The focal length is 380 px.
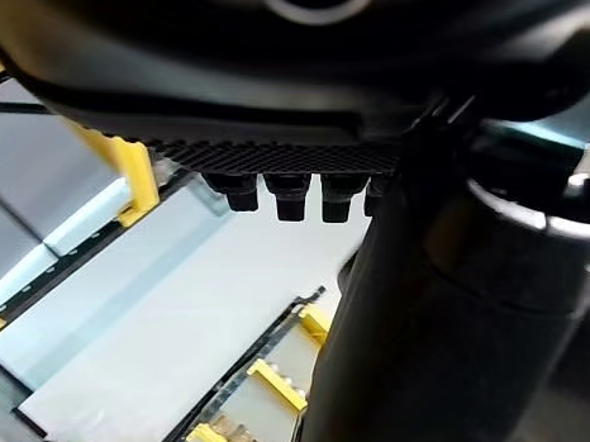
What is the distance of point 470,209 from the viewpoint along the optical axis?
0.054m

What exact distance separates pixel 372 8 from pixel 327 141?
0.072 feet

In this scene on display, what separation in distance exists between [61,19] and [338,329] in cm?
6.8

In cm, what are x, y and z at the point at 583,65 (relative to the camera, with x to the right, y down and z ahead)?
(4.0, -2.2, 5.3)

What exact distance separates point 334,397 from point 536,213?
5.0cm

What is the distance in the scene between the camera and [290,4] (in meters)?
0.053

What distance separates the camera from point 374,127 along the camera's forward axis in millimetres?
63

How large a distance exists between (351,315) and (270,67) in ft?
0.150

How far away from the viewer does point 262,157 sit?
3.13 inches

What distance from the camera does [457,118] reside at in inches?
2.37

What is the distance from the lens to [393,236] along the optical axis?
0.064 m

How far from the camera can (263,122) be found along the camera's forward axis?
0.064 m

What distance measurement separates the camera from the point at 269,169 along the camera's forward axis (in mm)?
87

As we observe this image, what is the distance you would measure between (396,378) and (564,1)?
2.35 inches

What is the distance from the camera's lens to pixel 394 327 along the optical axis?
6.3 centimetres

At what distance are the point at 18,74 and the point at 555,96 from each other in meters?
0.081

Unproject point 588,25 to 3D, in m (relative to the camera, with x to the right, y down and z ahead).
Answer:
(0.038, -0.025, 0.049)

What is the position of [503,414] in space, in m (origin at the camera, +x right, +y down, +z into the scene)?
(0.034, 0.032, 0.060)
